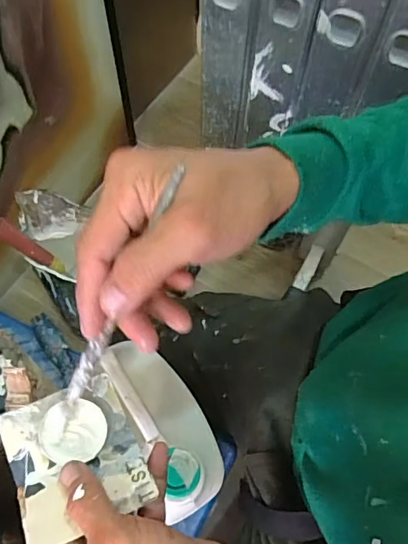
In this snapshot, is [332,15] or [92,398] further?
[332,15]

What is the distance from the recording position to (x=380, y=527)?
11.91 inches

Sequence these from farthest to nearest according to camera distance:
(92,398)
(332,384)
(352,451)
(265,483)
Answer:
(265,483)
(332,384)
(352,451)
(92,398)

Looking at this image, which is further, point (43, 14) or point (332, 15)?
point (43, 14)

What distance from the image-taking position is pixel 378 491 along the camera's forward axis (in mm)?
317

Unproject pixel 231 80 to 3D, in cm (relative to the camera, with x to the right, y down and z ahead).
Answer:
(3.4, -23.4, 62.9)

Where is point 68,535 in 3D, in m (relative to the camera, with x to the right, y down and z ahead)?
(-0.075, 0.146, 0.250)

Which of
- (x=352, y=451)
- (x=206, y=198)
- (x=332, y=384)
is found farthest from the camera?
(x=332, y=384)

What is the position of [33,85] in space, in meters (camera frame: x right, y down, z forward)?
(-0.239, -0.257, 0.696)

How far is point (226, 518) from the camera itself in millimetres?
682

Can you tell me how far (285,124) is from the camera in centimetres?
64.6

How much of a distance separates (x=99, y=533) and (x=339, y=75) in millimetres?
519

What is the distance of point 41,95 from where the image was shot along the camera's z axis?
716 millimetres

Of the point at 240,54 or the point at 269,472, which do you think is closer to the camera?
the point at 269,472

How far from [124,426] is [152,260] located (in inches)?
5.30

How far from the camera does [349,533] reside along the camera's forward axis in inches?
13.10

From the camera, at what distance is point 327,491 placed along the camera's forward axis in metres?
0.38

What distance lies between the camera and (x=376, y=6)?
19.04 inches

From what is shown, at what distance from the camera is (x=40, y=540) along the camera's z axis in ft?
0.81

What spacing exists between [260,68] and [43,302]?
0.53 meters

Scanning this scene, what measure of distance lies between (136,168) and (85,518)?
0.578 ft

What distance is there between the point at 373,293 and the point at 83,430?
13.80 inches

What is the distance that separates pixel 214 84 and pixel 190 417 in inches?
16.59
